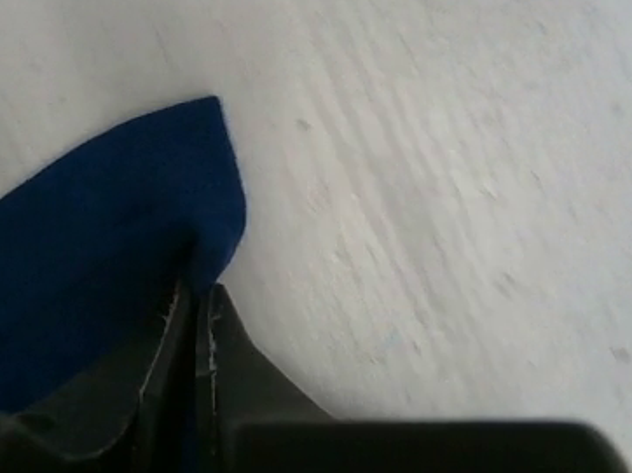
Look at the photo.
Looking at this photo, what's the depth of the navy blue t-shirt near (49, 267)? Round it.
About 6 inches
Depth of the point at (617, 304) from the viewer? Round it.
About 6 inches
The point at (175, 229): less than 2.3 inches from camera? True or false?
False
So how far away from us is the point at (494, 376) in this picture? Round it.
About 6 inches
Looking at this photo, what's the depth of the point at (383, 192)? Round it.
About 6 inches
How far away does the point at (624, 32) sit from the point where this was shot? Round it.
About 6 inches
distance camera the point at (599, 226)
Round it.
About 6 inches
Give me the range from the camera to the point at (264, 143). Round it.
About 6 inches
